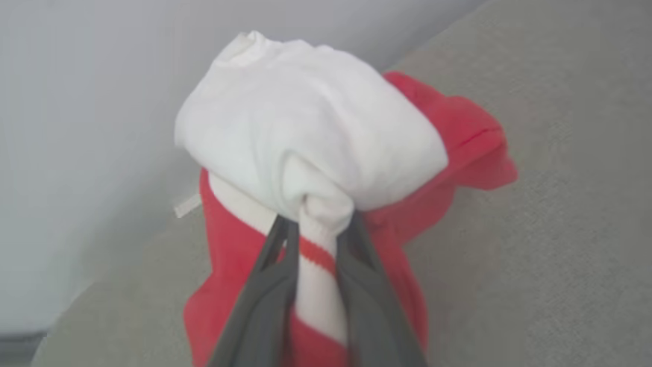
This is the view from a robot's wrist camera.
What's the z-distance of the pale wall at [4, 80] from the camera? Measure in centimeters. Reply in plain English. It's about 35.6 cm away.
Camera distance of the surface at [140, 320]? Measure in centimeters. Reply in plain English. 33.2 cm from the camera.
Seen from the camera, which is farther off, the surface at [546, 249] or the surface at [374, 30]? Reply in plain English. The more distant is the surface at [374, 30].
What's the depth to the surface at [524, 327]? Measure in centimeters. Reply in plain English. I'd estimate 25.0 cm.
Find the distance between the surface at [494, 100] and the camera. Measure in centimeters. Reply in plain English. 33.6 cm.
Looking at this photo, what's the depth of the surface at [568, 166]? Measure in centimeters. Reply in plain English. 29.0 cm.
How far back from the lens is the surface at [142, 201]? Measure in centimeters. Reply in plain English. The surface at [142, 201] sits about 48.5 cm away.
